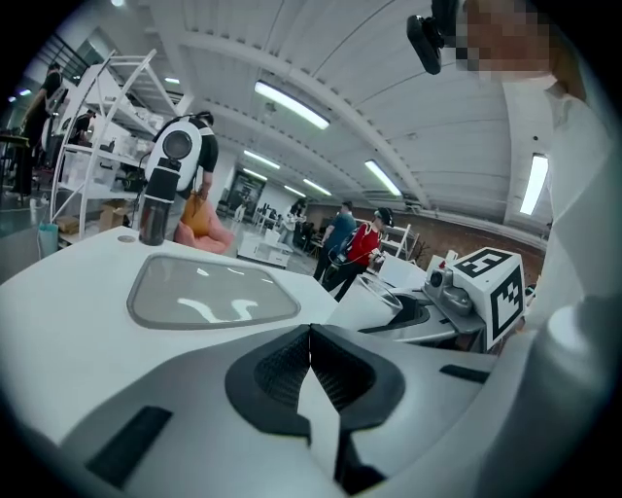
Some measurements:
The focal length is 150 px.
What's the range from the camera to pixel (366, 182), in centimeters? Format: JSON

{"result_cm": 397.5}

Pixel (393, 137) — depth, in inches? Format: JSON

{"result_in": 75.1}

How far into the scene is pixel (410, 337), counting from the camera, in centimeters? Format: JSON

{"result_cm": 9.8}

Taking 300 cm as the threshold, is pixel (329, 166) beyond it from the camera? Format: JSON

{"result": true}

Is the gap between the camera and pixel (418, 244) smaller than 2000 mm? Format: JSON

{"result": false}

